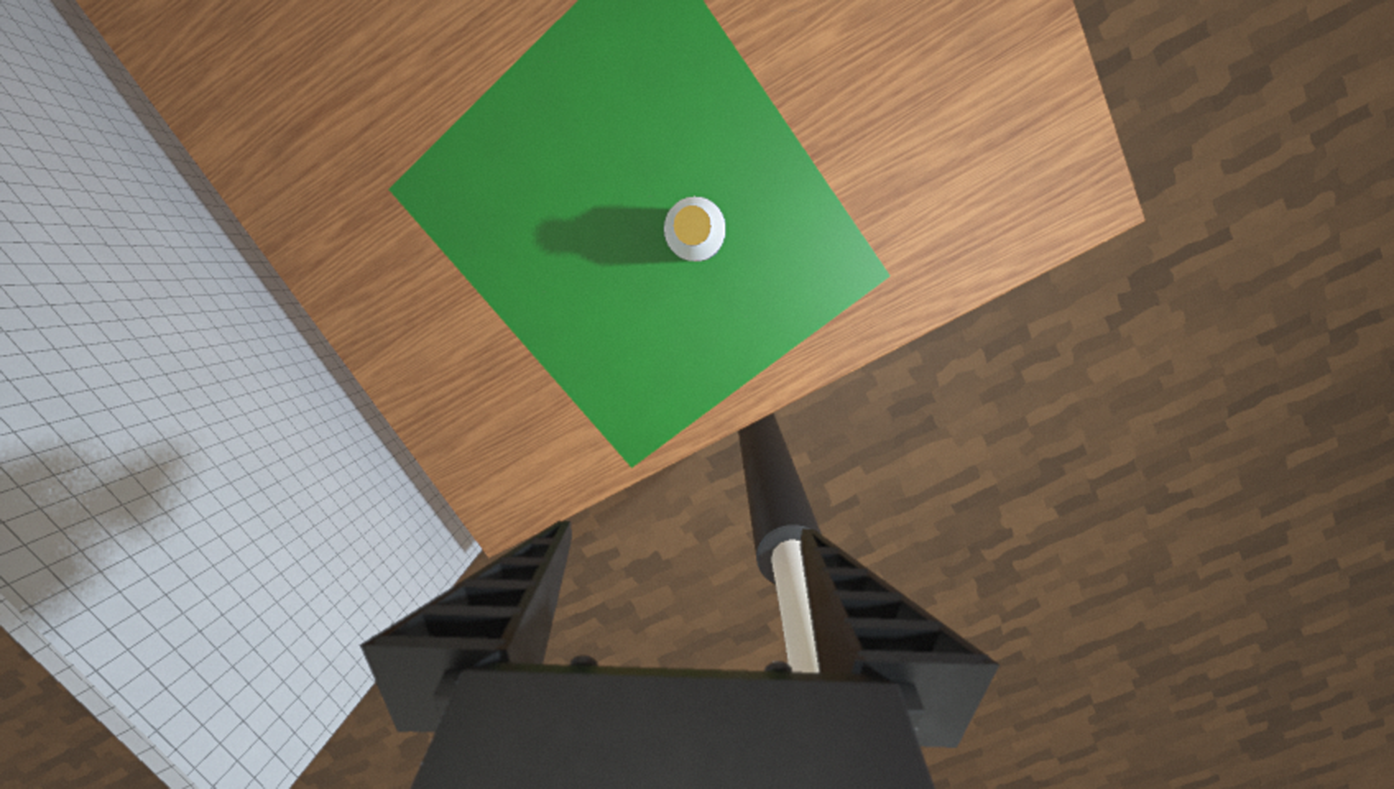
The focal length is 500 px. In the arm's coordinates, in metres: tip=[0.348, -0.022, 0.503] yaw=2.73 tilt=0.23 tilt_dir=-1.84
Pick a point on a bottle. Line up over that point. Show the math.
Bottle: pixel (694, 229)
Going straight down, the gripper lands at: (707, 328)
Gap right in the image ≈ -0.012 m
Gap up in the image ≈ 0.100 m
Image right, in the arm's axes = (cos(yaw), sin(yaw)) = (cos(2.73), sin(2.73)) = (-0.916, 0.400)
Image up, in the arm's axes = (-sin(yaw), cos(yaw)) = (-0.400, -0.916)
Move = gap right · image right + gap up · image up = -0.012 · (-0.916, 0.400) + 0.100 · (-0.400, -0.916) = (-0.029, -0.096) m
Goal = tip + move = (0.348, -0.022) + (-0.029, -0.096) = (0.319, -0.118) m
Distance to move = √((-0.029)² + (-0.096)²) = 0.100 m
Lined up already (within 0.02 m)? 0.100 ≥ 0.02, so no
